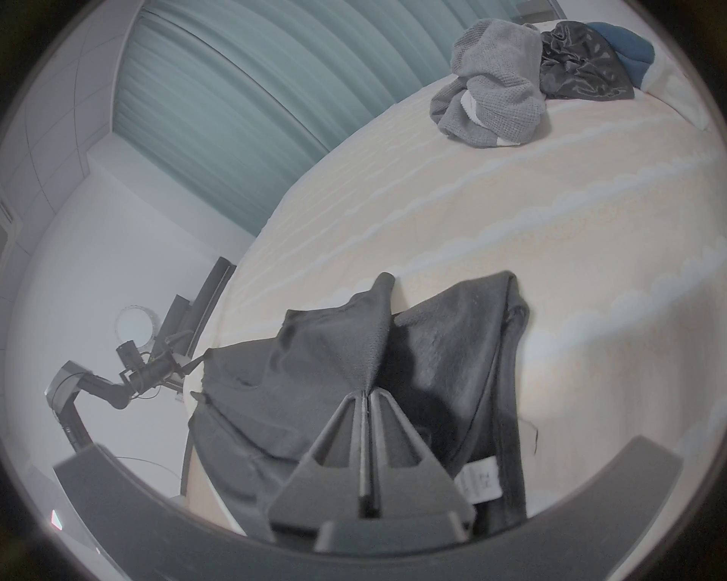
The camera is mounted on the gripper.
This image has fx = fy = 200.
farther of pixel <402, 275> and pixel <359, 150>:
Pixel <359, 150>
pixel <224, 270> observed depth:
197 centimetres
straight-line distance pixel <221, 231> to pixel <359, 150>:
225 centimetres
